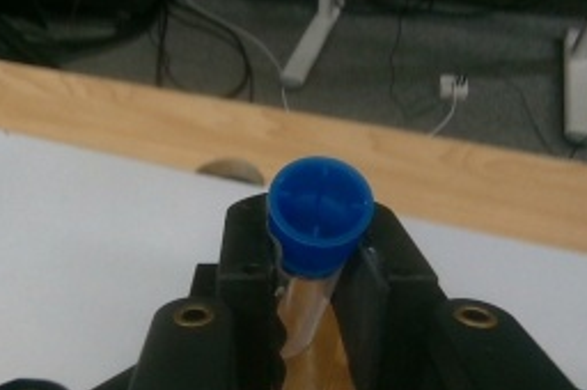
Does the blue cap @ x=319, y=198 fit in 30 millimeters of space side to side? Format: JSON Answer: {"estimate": true}
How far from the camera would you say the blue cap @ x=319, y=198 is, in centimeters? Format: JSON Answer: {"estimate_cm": 9.3}
